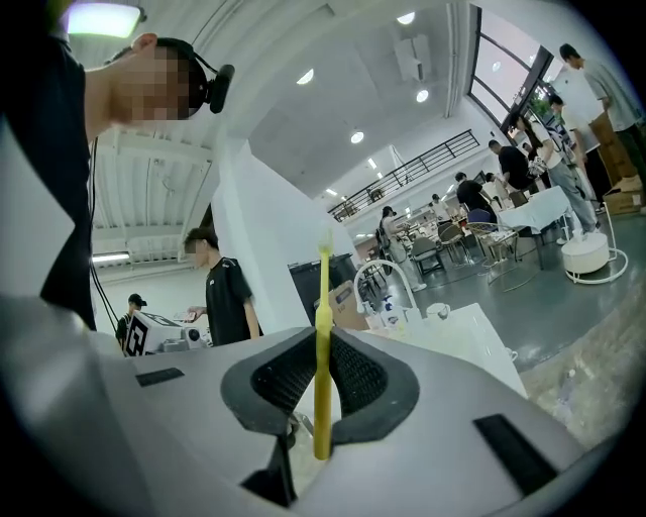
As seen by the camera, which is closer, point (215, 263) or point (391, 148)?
point (215, 263)

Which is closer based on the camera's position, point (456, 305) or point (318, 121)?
point (456, 305)

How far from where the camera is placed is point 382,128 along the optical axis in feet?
15.36

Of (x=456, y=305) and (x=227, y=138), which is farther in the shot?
(x=456, y=305)

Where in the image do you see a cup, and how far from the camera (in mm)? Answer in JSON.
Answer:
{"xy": [437, 311], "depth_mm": 466}

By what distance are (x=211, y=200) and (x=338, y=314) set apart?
7.009ft

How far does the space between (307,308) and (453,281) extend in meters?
2.22

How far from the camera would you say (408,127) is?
4.58 m

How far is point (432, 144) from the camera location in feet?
14.25

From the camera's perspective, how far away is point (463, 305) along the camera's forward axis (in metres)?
1.26

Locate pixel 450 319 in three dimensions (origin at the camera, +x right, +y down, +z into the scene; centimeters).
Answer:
(48.1, 25.0, 46.3)

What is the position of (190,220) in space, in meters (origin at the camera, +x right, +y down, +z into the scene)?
(-2.101, -0.528, 1.892)

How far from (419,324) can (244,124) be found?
1895 mm

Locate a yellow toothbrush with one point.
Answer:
(323,303)

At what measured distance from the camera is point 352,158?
593.6 centimetres

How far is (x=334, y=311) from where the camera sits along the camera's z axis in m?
1.22

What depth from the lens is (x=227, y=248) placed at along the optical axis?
1614 mm

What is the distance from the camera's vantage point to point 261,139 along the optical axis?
419.6 cm

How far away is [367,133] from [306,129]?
2.38 m
